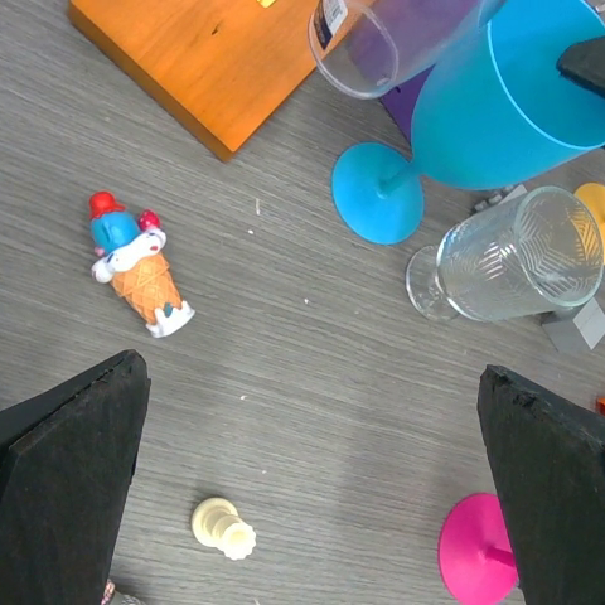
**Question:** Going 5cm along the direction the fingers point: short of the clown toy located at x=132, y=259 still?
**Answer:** Yes

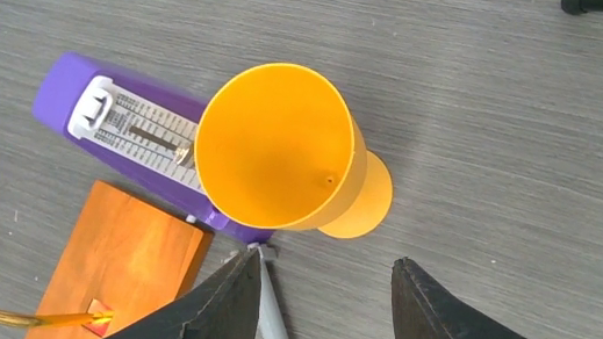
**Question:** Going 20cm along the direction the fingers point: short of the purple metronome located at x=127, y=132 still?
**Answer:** No

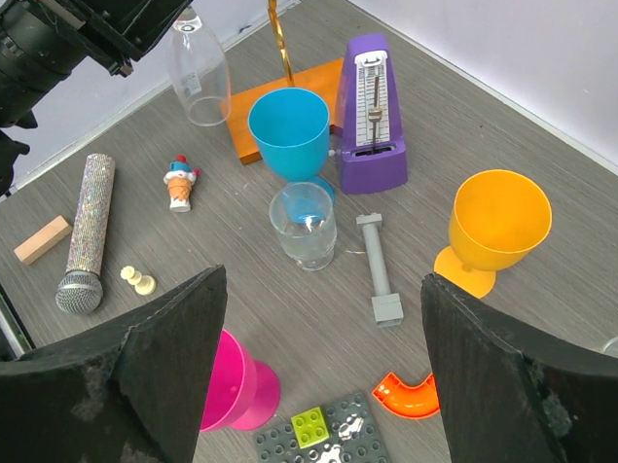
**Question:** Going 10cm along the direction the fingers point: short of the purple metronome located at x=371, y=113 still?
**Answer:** Yes

